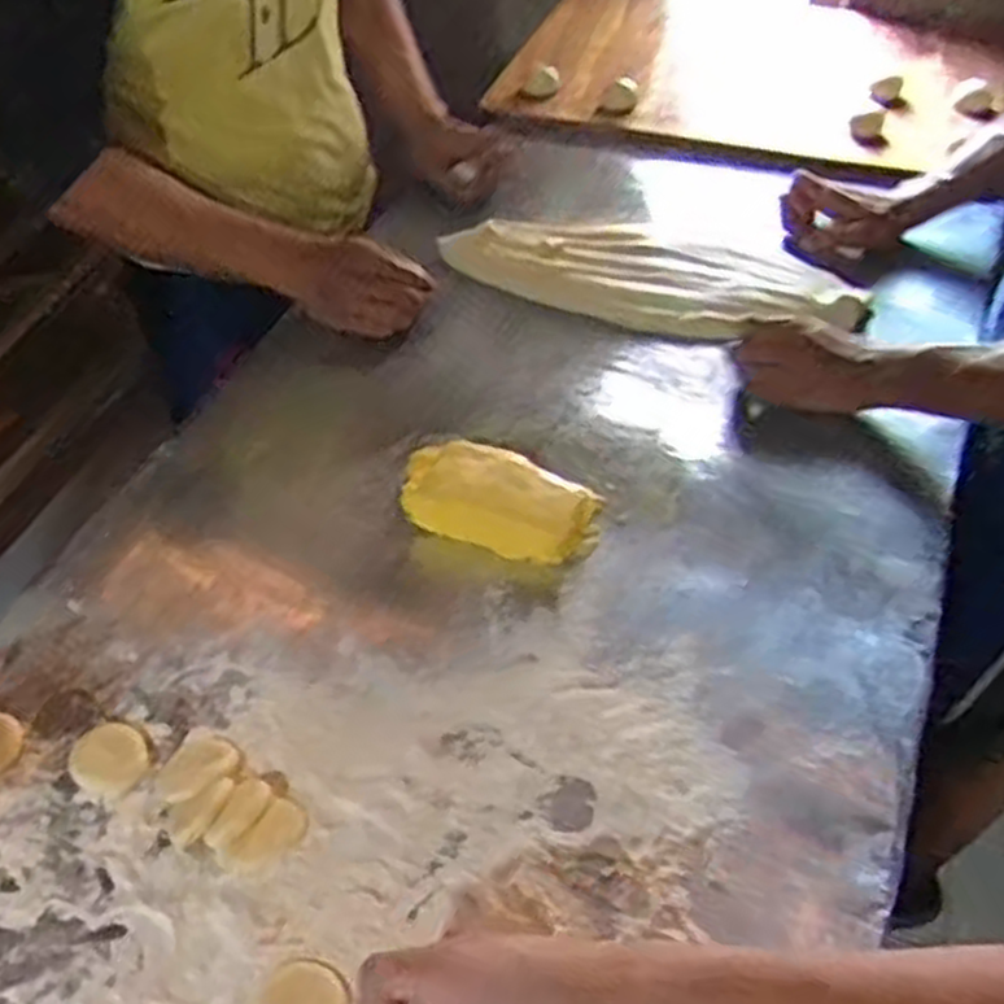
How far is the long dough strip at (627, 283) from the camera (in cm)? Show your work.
Edges: (441, 236), (862, 324)
Real size ≈ 42.9 cm
Size in pixels = sqrt((862 - 441)^2 + (324 - 236)^2) = 430 px
Focal length ≈ 1020 px
Distance from the camera = focal length * real size / size in pixels = 1020 * 42.9 / 430 = 101.8 cm
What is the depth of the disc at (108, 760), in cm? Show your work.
Edges: (68, 760), (149, 760)
Real size ≈ 5.3 cm
Size in pixels = 149 - 68 = 81 px
Distance from the camera = focal length * real size / size in pixels = 1020 * 5.3 / 81 = 66.7 cm
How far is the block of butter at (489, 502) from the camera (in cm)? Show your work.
Edges: (405, 469), (596, 535)
Real size ≈ 16.0 cm
Size in pixels = sqrt((596 - 405)^2 + (535 - 469)^2) = 202 px
Distance from the camera = focal length * real size / size in pixels = 1020 * 16.0 / 202 = 80.8 cm
